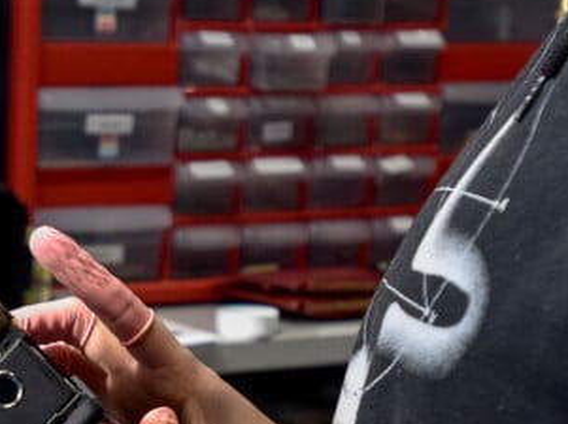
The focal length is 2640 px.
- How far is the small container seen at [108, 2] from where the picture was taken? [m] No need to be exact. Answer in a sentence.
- It's about 2.2 m away.
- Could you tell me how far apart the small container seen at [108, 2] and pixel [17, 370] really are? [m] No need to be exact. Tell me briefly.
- ~1.1 m
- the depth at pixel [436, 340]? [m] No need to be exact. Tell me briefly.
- Approximately 1.1 m.
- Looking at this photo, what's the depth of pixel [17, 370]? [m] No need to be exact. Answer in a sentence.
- It's 1.2 m away.
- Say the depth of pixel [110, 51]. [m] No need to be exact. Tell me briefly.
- Approximately 2.2 m.
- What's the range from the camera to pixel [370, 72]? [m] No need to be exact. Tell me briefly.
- Close to 2.4 m.
